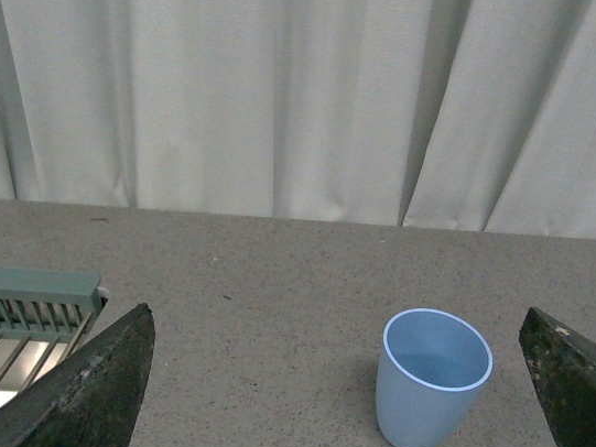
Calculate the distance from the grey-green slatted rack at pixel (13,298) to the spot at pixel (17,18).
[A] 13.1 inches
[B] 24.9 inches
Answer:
[A]
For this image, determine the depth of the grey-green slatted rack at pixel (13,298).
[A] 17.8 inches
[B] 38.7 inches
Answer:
[A]
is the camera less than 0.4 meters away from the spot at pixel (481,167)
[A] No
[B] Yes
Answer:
[A]
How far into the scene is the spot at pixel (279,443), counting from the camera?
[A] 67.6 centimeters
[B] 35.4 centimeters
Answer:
[B]
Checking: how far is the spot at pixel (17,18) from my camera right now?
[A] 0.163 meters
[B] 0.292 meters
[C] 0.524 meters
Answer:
[C]
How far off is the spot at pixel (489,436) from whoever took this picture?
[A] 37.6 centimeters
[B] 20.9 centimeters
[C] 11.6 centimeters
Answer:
[A]
